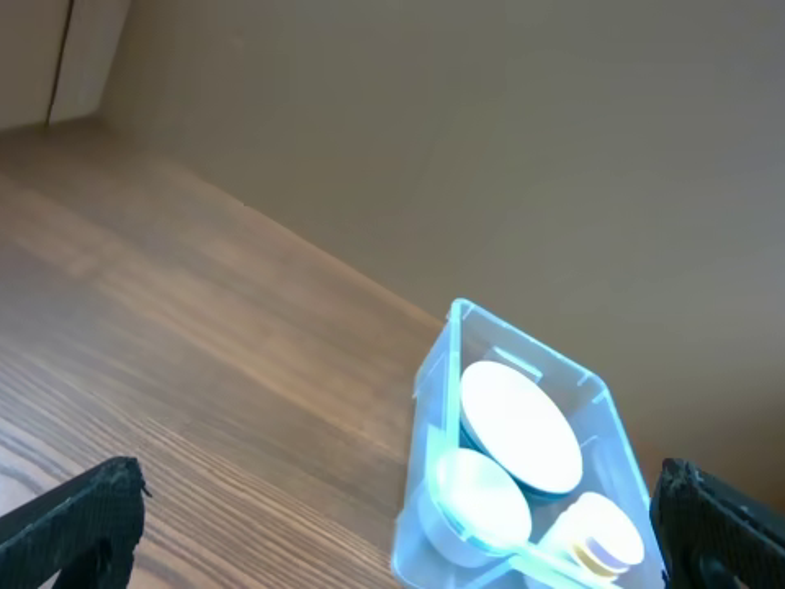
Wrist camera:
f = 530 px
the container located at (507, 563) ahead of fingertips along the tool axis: 0.252 m
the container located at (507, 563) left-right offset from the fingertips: 0.096 m right
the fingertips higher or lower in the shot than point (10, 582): higher
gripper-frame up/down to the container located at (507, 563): 0.355 m down
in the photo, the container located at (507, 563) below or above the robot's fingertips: below
